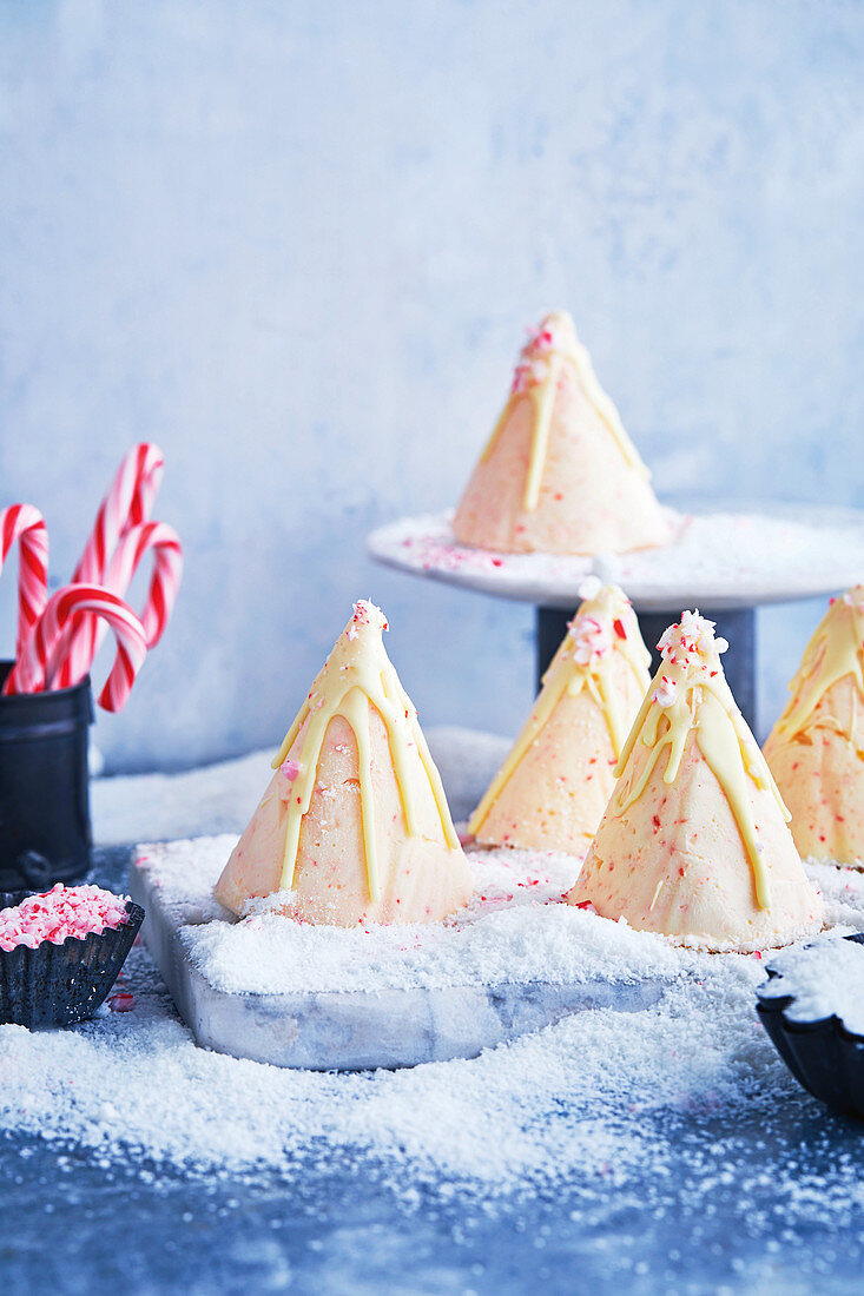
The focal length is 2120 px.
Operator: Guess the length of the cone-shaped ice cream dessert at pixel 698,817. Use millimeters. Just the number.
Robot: 100
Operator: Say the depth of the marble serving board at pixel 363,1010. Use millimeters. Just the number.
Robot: 618
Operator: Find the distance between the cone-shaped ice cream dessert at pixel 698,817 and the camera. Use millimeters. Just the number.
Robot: 646
